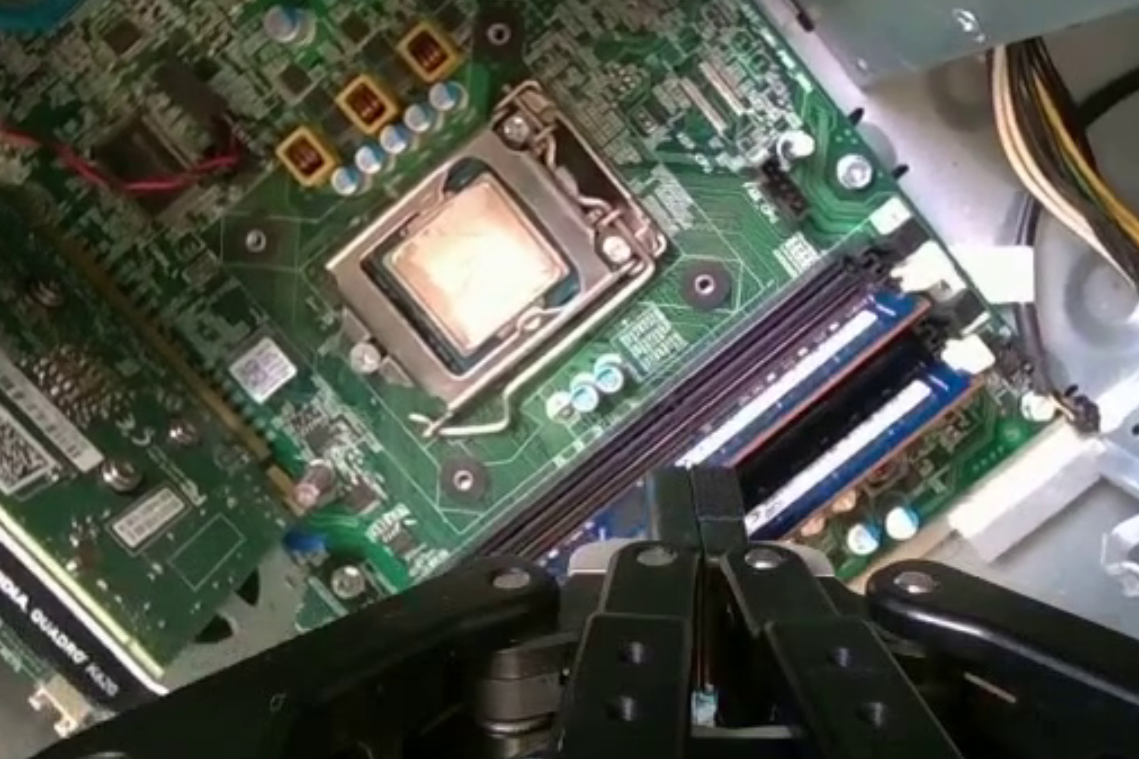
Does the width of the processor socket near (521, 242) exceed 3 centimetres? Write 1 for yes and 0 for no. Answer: 1
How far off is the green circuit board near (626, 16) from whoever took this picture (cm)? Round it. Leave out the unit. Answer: 20
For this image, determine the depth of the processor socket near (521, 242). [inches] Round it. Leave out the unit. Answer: 8
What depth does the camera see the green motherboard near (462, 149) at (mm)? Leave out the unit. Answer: 203
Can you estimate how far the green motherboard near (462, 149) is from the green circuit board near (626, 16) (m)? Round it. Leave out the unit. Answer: 0.05
